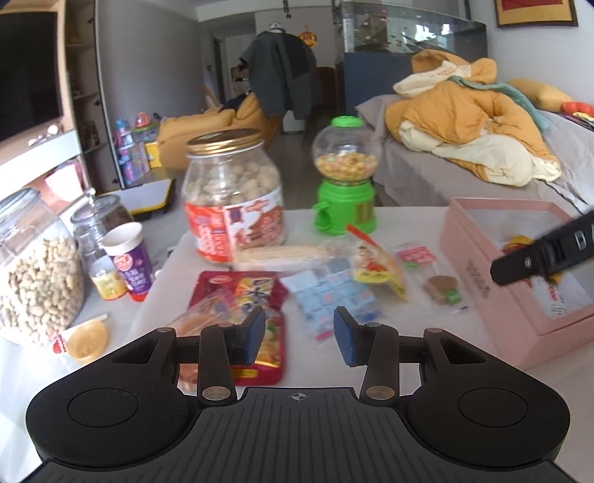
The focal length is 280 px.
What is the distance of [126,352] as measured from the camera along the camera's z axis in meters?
0.073

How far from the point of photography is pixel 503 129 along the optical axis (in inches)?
27.31

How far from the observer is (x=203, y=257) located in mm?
333

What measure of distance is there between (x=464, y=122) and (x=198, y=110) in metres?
4.373

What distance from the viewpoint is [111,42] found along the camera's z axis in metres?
1.771

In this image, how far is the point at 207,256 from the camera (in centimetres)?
31.4

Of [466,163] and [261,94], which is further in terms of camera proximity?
[261,94]

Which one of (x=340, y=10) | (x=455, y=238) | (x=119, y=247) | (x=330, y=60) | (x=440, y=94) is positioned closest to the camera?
(x=455, y=238)

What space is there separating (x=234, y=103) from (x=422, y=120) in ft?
3.388

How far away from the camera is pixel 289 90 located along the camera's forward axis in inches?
48.13

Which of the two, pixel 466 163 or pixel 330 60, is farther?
pixel 330 60

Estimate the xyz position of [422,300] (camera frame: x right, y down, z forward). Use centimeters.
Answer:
(12.1, 5.4, 24.6)

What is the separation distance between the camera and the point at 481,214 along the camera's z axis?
291 mm

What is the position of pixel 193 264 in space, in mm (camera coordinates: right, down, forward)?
(-127, 24, 322)

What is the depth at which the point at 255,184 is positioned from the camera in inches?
11.22

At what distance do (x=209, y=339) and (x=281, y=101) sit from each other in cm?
134.3

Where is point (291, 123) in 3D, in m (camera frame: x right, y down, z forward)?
(-0.085, -1.654, 3.545)

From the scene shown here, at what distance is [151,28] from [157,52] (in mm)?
382

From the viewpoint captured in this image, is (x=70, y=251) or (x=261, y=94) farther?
(x=261, y=94)

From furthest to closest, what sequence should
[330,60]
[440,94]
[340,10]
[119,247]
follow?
1. [330,60]
2. [340,10]
3. [440,94]
4. [119,247]

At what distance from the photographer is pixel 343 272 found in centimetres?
25.7

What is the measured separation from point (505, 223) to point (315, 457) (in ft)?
1.247

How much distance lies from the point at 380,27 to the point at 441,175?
44.57 inches
